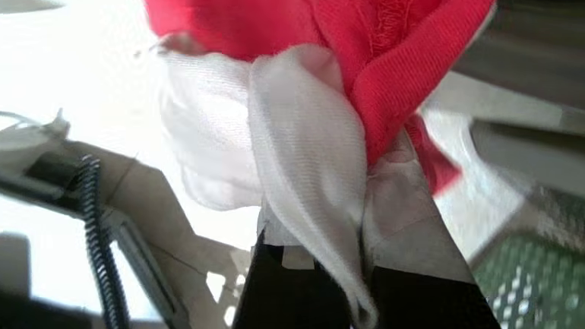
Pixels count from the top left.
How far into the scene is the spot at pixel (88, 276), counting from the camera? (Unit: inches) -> Approximately 20.7 in.
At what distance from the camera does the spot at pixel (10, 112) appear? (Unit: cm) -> About 74.3 cm.
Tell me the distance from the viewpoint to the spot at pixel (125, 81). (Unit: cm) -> About 75.0 cm.
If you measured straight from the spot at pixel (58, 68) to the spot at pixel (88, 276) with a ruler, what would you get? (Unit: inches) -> roughly 14.4 in
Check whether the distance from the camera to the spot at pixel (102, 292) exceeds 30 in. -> No.
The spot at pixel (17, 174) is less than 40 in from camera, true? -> Yes.
